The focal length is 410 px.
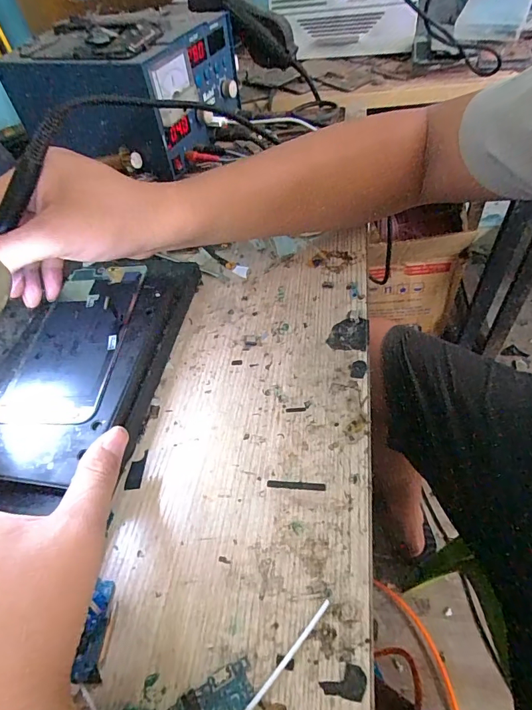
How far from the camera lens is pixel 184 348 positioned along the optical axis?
1.127 feet

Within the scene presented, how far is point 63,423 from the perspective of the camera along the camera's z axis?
0.265 metres

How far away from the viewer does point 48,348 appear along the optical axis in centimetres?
30.6

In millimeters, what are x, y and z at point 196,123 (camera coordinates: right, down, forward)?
(-83, -274, 477)

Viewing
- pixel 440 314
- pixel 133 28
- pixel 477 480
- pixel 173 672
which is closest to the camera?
pixel 173 672

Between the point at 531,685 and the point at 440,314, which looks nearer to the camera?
the point at 531,685

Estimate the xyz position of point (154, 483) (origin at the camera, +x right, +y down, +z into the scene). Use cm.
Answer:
(-7.4, 8.5, 27.5)

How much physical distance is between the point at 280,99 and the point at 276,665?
2.416 ft

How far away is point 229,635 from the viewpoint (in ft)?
0.723

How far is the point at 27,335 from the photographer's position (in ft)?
1.043

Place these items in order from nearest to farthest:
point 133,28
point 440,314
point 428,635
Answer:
point 133,28 < point 428,635 < point 440,314

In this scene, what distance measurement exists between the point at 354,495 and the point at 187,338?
0.182 meters

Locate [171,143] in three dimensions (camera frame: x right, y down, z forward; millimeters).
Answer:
(-110, -243, 463)

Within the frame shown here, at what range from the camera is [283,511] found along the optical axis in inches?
10.07

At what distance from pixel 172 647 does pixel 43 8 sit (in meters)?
0.891

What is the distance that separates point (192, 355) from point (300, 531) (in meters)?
0.160

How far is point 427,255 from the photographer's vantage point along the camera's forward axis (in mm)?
963

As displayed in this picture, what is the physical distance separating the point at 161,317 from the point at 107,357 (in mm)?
52

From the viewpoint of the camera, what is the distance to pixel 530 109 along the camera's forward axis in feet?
0.902

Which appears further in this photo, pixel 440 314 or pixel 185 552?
pixel 440 314

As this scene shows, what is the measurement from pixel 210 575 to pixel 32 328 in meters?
0.228

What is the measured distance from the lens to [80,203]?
0.833ft

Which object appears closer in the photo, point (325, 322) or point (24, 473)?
point (24, 473)
